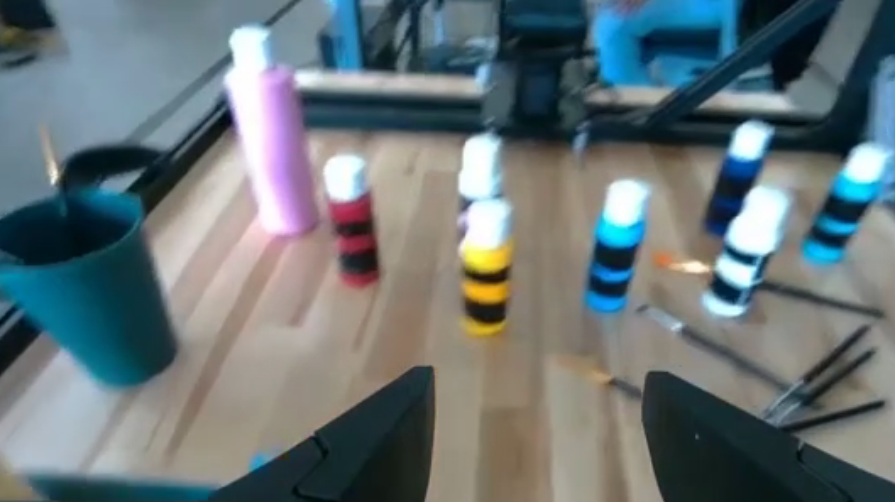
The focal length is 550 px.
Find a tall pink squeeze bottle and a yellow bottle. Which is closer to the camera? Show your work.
Tall pink squeeze bottle: pixel (264, 102), depth ≈ 40.9 cm
Yellow bottle: pixel (486, 242), depth ≈ 35.2 cm
Depths: 35.2 < 40.9
Answer: yellow bottle
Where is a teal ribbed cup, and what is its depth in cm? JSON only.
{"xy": [83, 286], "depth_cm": 29.4}
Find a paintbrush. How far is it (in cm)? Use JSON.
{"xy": [599, 377], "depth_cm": 37.5}
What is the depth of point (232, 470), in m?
0.315
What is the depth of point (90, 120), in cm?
261.5
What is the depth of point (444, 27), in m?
2.624
